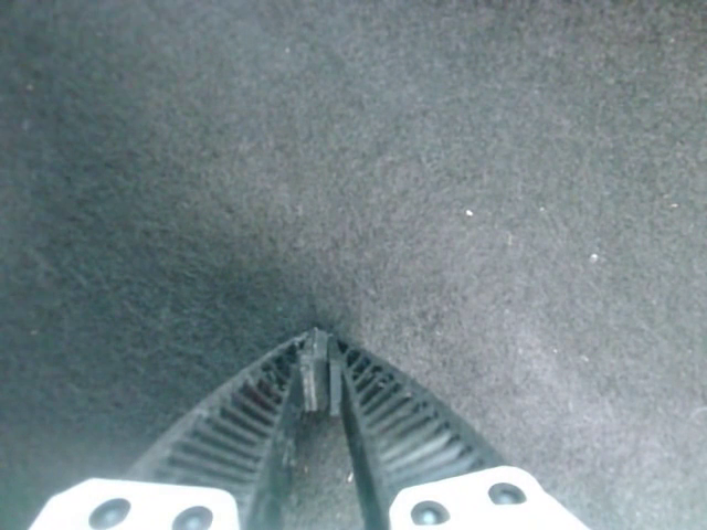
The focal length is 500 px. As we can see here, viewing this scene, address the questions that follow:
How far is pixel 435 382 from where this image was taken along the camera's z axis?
13.3cm

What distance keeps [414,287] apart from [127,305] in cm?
7.3

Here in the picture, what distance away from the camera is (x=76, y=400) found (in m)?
0.125

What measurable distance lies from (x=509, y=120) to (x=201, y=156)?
0.259 ft

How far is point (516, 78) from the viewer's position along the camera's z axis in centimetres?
12.9

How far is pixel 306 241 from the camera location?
12.8 centimetres

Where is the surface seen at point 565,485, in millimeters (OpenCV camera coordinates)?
(54, 60, 137)

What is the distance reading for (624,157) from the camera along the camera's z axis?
0.132m

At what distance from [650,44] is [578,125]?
0.023 meters

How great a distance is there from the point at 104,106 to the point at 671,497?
17.1 centimetres

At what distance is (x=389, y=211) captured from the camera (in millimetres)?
129

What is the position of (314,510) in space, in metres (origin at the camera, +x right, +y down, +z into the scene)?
(-0.014, 0.066, 0.134)

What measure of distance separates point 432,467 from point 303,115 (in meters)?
0.087

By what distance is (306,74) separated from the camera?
125 millimetres

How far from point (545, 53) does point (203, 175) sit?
92mm

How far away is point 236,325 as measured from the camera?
0.418ft

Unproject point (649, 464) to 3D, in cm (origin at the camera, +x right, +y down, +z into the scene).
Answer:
(7.4, 5.2, 13.1)

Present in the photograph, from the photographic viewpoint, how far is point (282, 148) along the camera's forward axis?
126 millimetres
